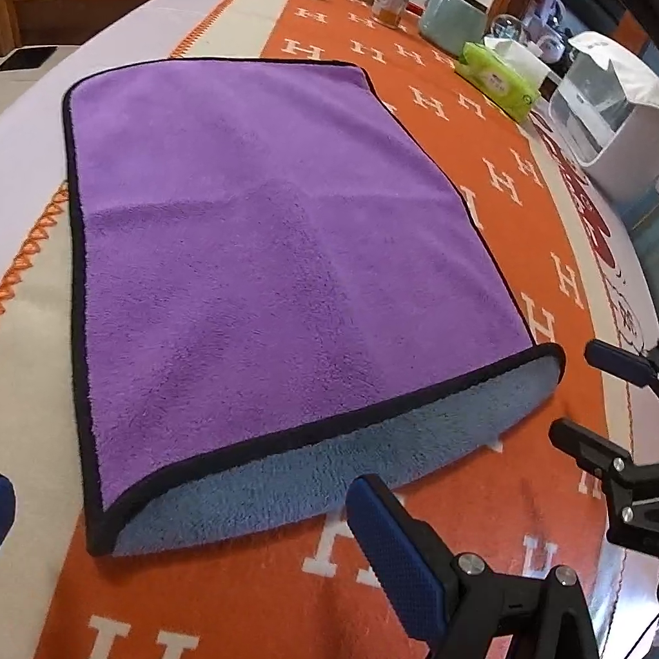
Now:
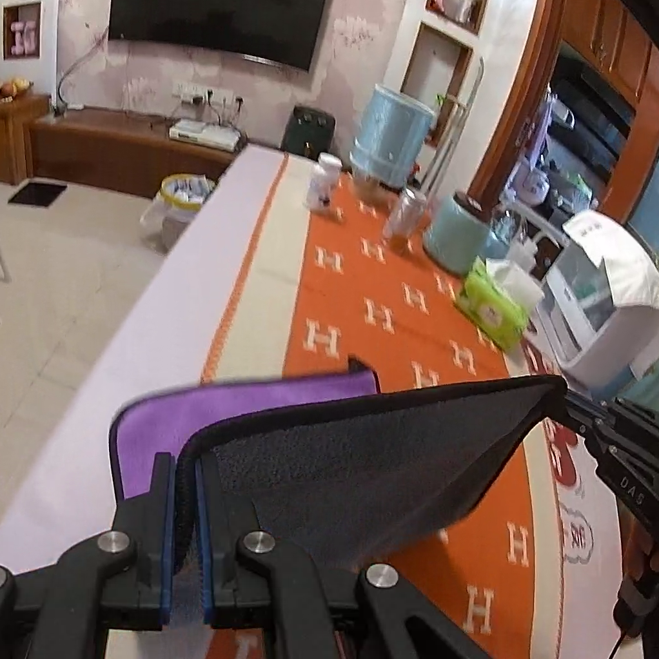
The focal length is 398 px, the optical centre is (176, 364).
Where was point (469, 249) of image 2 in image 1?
[467, 34]
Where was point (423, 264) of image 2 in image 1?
[419, 41]
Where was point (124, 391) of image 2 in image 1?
[83, 72]
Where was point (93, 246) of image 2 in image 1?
hidden
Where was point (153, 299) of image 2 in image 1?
[121, 25]
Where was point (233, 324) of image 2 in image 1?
[204, 34]
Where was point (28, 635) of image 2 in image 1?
on the gripper
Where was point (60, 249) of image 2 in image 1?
hidden
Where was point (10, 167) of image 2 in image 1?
out of view
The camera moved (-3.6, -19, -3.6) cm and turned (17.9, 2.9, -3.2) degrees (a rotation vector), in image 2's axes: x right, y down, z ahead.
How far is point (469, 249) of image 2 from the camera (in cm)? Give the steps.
In image 1: (467, 34)
Lens distortion: too large to triangulate
Depth ≈ 55.4 cm
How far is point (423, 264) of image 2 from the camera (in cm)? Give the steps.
In image 1: (419, 41)
Lens distortion: too large to triangulate
Depth ≈ 60.5 cm
